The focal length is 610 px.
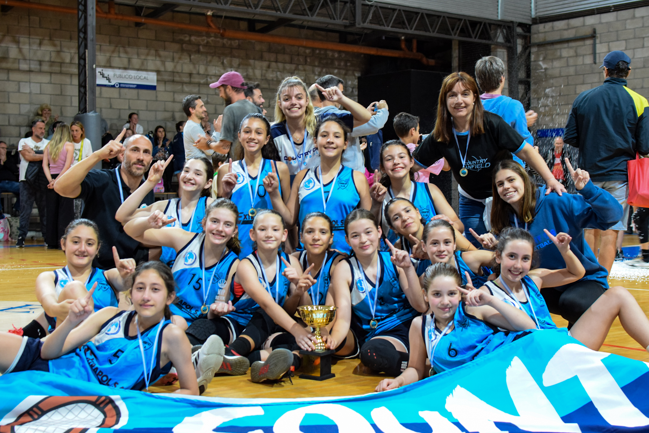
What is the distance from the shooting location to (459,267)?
10.9 feet

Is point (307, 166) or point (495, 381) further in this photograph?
point (307, 166)

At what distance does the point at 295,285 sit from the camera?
338cm

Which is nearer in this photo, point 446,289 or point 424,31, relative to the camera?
point 446,289

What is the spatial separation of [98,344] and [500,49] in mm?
12629

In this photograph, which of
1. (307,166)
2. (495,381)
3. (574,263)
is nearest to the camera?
(495,381)

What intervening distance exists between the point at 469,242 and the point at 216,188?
6.26ft

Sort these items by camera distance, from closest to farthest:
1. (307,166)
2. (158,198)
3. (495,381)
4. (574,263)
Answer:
(495,381), (574,263), (307,166), (158,198)

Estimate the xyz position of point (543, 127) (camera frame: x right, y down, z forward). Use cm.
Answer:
(474, -191, 1317)

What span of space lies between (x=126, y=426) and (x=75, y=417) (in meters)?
0.21

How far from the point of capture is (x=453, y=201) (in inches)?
504

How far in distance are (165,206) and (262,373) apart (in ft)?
4.69

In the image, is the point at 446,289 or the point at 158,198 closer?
the point at 446,289

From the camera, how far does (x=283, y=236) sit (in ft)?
11.5

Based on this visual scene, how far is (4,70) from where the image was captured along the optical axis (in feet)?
36.9

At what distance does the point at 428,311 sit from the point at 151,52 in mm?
11083

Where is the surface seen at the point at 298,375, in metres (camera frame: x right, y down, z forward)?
(-0.13, 0.81, 3.12)

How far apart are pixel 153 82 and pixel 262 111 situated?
7.80 meters

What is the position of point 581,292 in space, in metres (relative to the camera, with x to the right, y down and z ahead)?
(1.30, 0.38, 3.08)

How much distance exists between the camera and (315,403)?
233 centimetres

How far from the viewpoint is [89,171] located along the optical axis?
360 cm

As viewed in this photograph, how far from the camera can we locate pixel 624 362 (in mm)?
2303

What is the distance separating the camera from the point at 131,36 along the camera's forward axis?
12.5m
